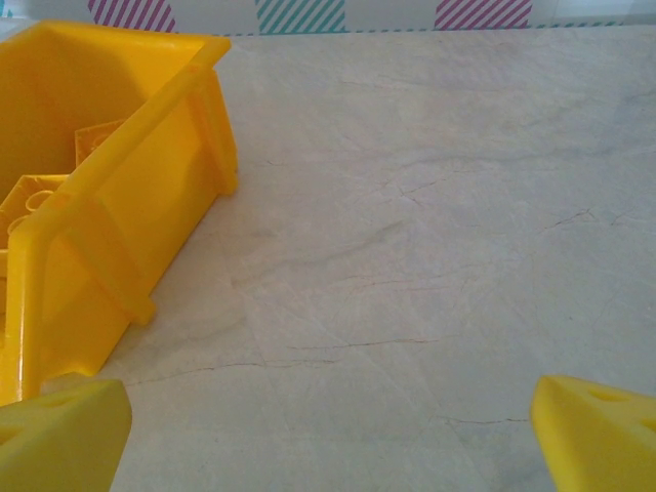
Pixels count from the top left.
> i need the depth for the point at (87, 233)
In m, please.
0.139 meters
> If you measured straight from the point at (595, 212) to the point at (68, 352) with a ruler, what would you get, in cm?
25.8 centimeters
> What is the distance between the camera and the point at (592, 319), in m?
0.175 meters
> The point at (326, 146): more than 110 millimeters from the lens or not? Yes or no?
Yes
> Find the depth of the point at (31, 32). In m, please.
0.218 meters
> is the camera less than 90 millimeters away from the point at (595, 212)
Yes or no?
No
